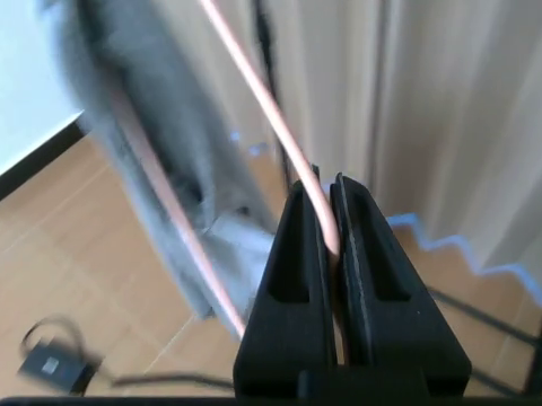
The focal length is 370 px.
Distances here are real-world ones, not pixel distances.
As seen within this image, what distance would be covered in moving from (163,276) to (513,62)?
3.825 ft

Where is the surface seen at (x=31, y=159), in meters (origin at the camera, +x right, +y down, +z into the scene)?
(-1.033, -0.188, 1.662)

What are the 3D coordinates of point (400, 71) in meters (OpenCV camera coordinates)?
(0.271, -0.275, 0.747)

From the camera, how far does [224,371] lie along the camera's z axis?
3.564 feet

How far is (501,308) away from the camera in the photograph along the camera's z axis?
1010 mm

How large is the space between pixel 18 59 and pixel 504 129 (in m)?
1.68

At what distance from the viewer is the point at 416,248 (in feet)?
3.84

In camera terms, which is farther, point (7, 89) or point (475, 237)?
point (7, 89)

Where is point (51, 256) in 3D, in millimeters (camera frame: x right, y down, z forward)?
(-812, 200, 1423)

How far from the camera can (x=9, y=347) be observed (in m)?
1.26

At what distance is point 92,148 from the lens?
171.4cm

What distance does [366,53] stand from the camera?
73.8 cm

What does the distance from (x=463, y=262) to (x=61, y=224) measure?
1.48m

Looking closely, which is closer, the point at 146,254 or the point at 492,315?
the point at 492,315

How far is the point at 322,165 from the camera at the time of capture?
1238mm

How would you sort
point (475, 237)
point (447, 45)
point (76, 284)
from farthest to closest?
1. point (76, 284)
2. point (475, 237)
3. point (447, 45)

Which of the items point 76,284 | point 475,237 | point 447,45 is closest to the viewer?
point 447,45

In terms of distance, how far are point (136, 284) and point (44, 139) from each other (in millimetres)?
864

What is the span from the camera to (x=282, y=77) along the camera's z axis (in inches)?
37.33

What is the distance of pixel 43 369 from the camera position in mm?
1139

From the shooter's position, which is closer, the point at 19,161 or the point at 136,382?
the point at 136,382

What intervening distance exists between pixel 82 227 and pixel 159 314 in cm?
51.9

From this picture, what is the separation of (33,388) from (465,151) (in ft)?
4.60
